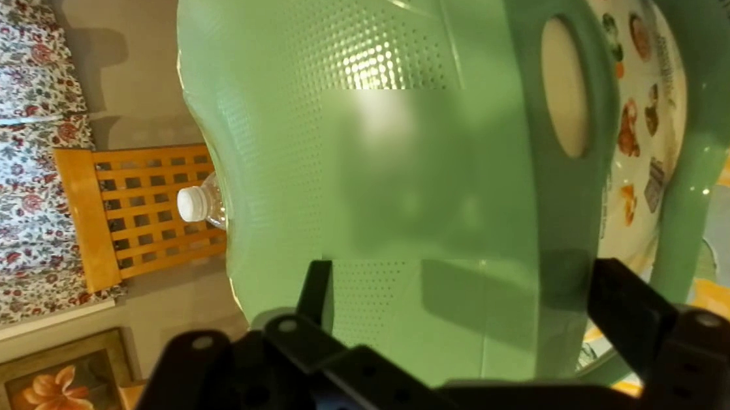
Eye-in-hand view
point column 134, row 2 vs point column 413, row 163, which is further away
point column 134, row 2
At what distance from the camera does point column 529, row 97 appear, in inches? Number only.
5.3
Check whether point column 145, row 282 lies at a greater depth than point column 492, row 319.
yes
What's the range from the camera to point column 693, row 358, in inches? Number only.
3.6
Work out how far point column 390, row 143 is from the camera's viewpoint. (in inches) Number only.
6.5
